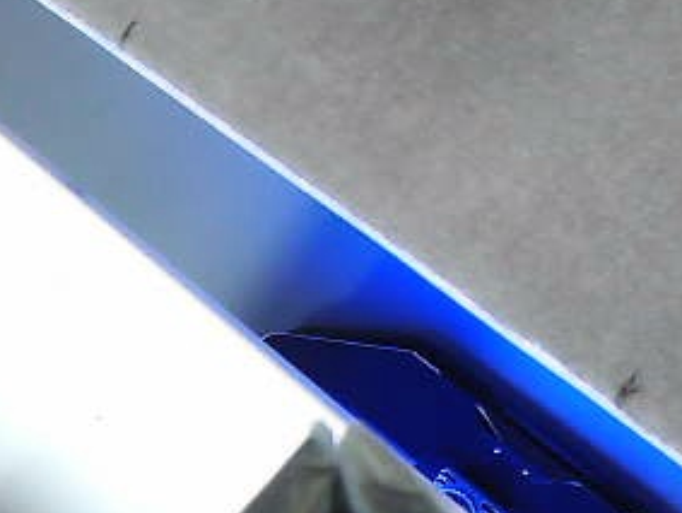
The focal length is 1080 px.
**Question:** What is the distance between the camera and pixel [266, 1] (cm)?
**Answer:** 38.5 centimetres

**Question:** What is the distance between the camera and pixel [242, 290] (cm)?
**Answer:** 122.8 centimetres

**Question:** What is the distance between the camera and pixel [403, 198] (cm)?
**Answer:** 35.4 centimetres

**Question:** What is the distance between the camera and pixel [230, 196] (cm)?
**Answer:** 125.8 centimetres

